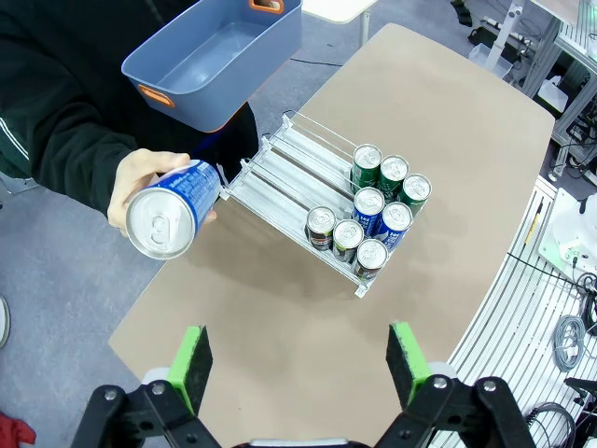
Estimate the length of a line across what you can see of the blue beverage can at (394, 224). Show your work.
Physical size ≈ 4.7 cm
Edges: (381, 216), (405, 232)
Size in pixels = √((405 - 381)² + (232 - 216)²) = 29 px
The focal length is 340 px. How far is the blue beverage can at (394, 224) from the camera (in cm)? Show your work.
Distance = focal length × physical size / size in pixels = 340 × 4.7 / 29 = 55.1 cm
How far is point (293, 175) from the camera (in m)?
0.735
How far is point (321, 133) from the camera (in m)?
0.772
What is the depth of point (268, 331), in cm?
63.7
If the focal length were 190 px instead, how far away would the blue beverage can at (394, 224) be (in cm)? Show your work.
Distance = focal length × physical size / size in pixels = 190 × 4.7 / 29 = 30.8 cm
